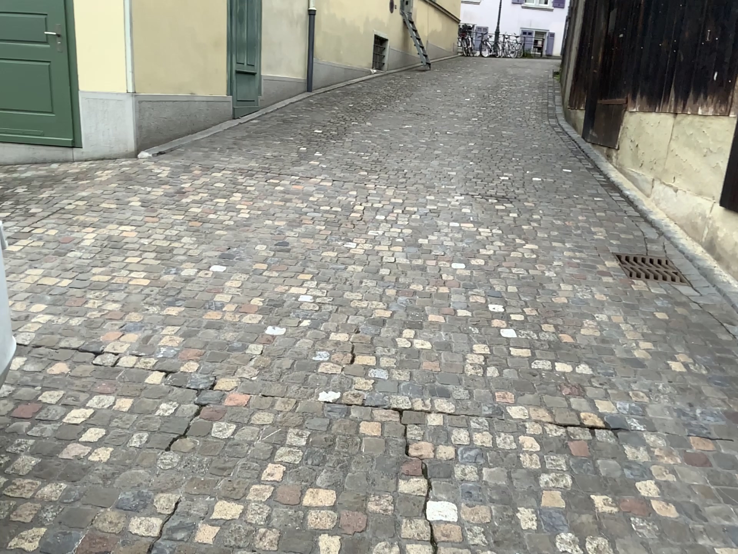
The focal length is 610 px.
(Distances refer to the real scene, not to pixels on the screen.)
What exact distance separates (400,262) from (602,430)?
6.20 ft

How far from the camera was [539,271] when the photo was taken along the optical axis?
4043 mm

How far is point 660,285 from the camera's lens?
394 cm

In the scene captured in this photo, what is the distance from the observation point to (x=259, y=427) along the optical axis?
93.2 inches

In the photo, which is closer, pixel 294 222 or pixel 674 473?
pixel 674 473

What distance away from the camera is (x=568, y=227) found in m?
4.92

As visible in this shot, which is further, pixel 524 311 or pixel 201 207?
pixel 201 207

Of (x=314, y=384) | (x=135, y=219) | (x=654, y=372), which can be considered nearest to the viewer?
(x=314, y=384)

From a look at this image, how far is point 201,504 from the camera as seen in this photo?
1965 mm

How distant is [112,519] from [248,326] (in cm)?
136

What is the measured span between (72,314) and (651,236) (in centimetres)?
423

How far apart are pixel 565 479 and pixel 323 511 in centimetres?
87

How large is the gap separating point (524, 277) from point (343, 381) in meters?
1.73

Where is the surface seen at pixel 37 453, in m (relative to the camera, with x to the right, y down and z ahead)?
(-1.13, 0.61, 2.13)

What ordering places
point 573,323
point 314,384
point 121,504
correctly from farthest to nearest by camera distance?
point 573,323
point 314,384
point 121,504

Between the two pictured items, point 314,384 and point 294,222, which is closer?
point 314,384

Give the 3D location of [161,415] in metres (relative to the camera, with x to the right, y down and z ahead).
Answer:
(-0.79, 0.54, 2.39)

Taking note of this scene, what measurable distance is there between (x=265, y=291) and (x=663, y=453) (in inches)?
85.6

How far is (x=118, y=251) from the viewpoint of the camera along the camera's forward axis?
3.95 m

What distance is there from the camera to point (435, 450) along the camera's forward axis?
7.52 feet

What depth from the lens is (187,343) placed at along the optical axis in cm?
293

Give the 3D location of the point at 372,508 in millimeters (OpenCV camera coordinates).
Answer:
(29, 751, 1999)

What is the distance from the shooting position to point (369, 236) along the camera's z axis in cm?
447
